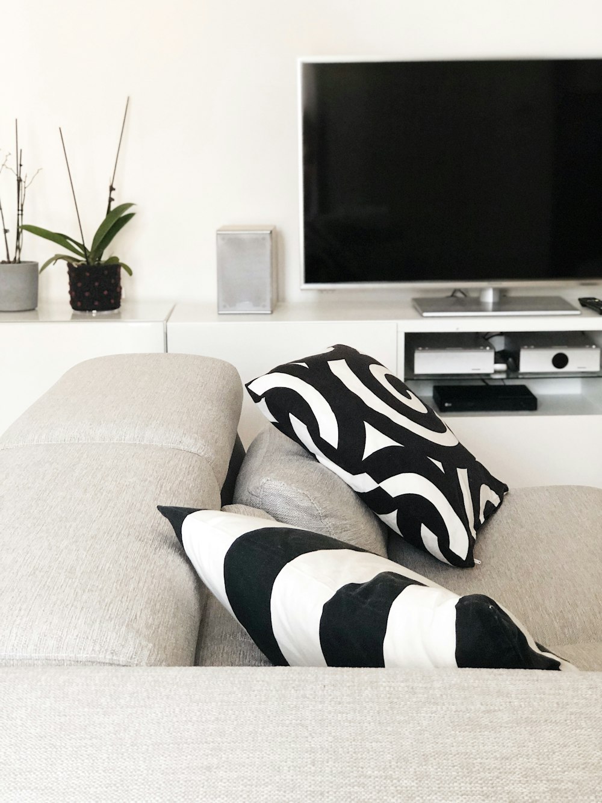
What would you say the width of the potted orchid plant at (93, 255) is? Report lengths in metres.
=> 0.29 metres
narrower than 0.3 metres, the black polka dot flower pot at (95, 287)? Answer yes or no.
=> Yes
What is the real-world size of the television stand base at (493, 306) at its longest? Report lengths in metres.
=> Maybe 0.43 metres.
